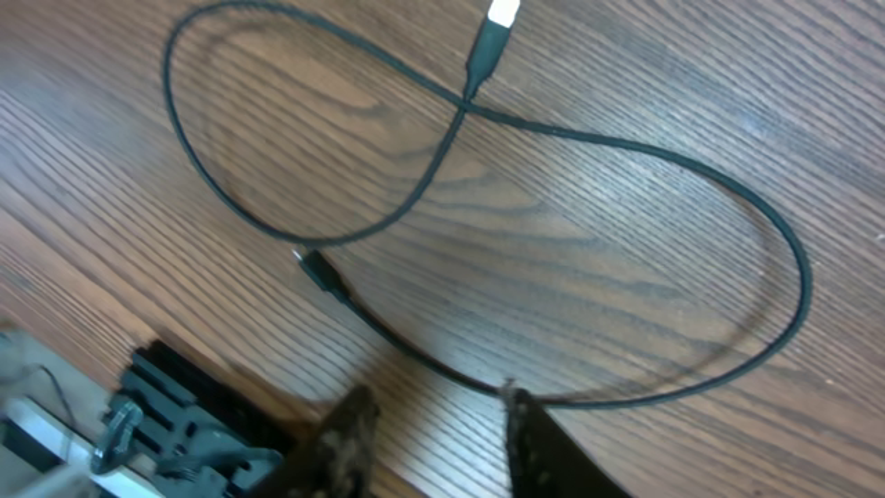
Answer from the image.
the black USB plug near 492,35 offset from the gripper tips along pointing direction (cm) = 18
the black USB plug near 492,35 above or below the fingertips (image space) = above
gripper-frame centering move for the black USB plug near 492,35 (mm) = right by 25, then up by 70
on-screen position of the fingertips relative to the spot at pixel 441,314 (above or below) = below
